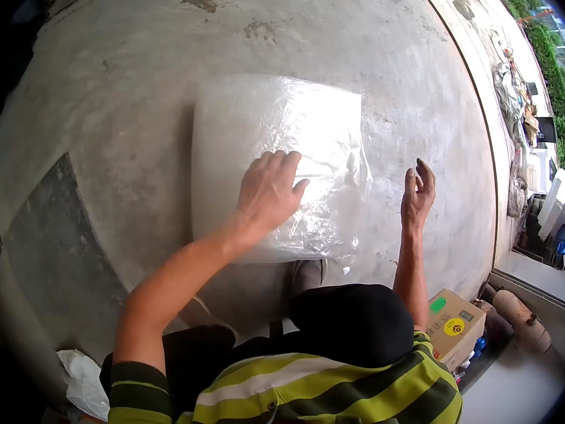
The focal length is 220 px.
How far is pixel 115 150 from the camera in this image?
48.6 cm

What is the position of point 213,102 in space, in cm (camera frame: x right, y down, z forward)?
(-15.7, -24.7, 42.9)

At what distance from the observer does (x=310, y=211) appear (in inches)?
18.71

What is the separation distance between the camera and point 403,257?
389 millimetres

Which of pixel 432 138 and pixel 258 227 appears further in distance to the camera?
pixel 432 138

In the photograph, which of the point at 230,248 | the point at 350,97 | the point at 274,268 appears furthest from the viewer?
the point at 274,268

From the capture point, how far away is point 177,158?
51.3 cm

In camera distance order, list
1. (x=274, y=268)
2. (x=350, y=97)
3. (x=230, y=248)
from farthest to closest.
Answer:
(x=274, y=268) > (x=350, y=97) > (x=230, y=248)

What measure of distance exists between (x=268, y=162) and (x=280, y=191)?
0.182ft

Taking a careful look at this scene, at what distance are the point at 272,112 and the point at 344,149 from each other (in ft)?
0.657

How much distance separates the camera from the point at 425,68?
594 mm

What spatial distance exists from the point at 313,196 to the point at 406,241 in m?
0.224

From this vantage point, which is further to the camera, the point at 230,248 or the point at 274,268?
the point at 274,268

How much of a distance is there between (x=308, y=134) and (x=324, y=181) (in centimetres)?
11.4

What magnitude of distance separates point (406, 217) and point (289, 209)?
238mm

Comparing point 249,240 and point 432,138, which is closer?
point 249,240

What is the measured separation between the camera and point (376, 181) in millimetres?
644

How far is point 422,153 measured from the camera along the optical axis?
657mm

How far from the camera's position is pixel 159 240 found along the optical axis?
0.543 meters

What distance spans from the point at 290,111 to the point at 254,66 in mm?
228

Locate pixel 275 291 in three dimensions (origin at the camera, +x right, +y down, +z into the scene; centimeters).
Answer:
(-2.1, 24.4, 63.4)

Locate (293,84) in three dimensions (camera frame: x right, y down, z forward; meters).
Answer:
(0.026, -0.292, 0.434)

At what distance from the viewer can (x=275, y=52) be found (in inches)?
20.13
